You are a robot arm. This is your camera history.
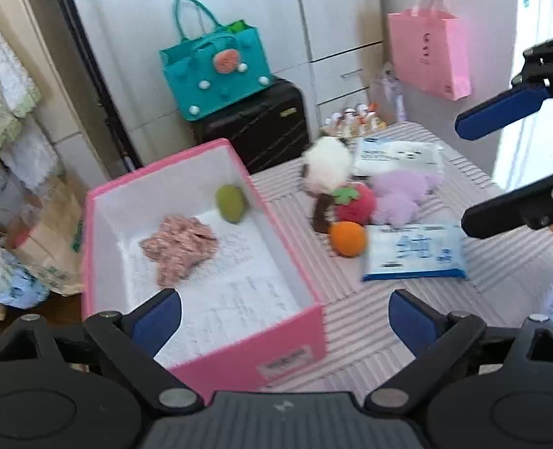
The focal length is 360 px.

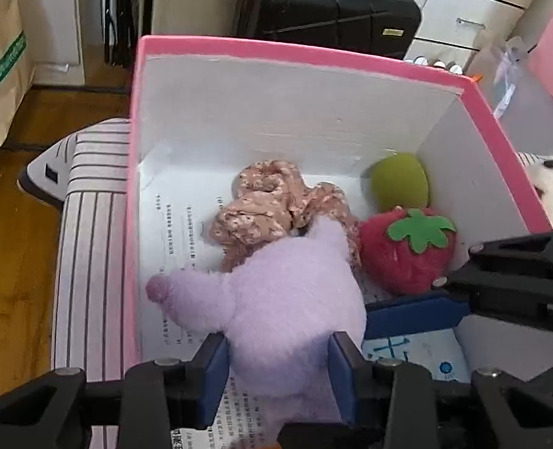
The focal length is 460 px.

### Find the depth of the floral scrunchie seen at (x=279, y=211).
roughly 0.256 m

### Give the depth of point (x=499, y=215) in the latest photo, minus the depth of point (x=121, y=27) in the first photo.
-0.653 m

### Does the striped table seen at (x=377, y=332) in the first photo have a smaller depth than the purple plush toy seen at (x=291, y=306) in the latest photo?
no

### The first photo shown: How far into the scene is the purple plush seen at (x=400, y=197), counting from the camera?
roughly 0.438 m

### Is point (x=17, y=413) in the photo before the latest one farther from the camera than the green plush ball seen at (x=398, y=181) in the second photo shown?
no

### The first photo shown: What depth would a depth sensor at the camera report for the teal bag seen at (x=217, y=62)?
roughly 0.909 m

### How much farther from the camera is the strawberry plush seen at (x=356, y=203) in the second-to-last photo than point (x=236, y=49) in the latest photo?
0.207 m

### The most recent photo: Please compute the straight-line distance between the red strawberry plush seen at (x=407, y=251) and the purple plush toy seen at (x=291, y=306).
roughly 0.131 m

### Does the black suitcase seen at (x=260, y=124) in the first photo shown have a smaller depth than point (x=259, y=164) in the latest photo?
no

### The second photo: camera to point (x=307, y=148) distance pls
roughly 0.300 m

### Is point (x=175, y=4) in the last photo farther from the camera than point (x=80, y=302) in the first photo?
no

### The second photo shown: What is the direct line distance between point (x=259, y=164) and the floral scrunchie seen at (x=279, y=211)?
roughly 0.051 m

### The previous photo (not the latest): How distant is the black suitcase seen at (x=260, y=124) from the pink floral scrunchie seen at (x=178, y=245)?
roughly 0.703 m

